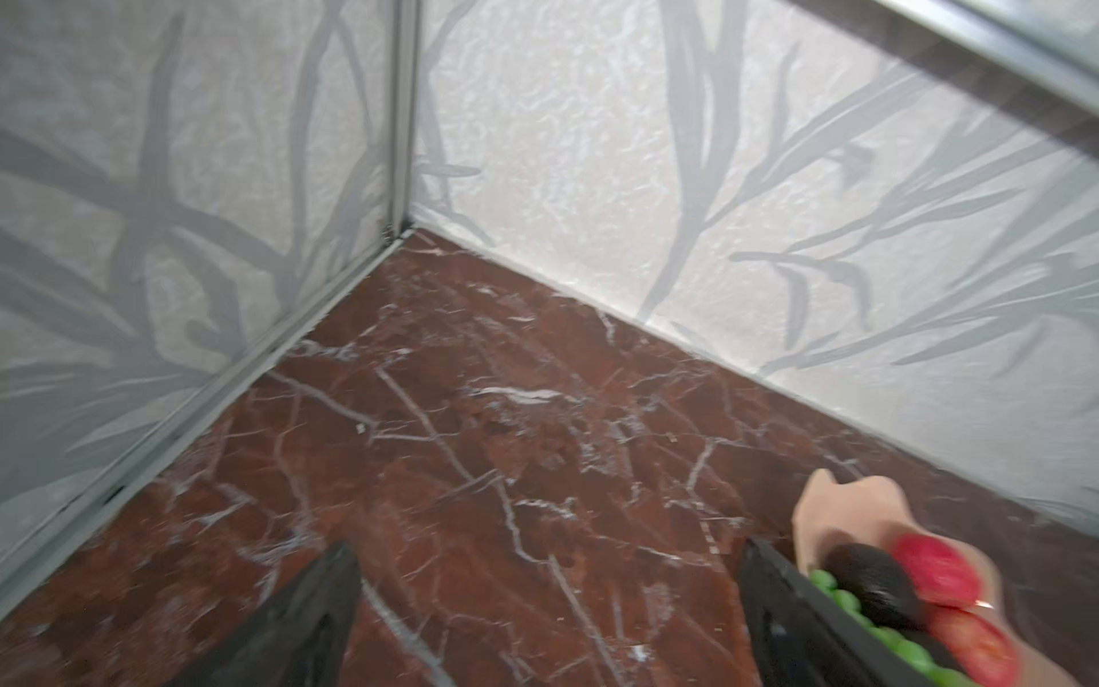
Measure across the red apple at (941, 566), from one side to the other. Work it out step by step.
Physical size ≈ 5.1 cm
Opposite edges: (916, 588), (958, 552)
Apparent size = √((958 − 916)² + (588 − 552)²) = 55 px
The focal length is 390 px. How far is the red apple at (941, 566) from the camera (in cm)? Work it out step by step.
Distance = focal length × physical size ÷ apparent size = 390 × 5.1 ÷ 55 = 36.2 cm
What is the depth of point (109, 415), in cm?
28.7
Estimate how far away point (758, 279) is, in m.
0.51
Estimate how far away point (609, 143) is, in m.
0.46
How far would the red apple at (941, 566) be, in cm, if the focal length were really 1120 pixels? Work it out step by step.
Distance = focal length × physical size ÷ apparent size = 1120 × 5.1 ÷ 55 = 103.9 cm
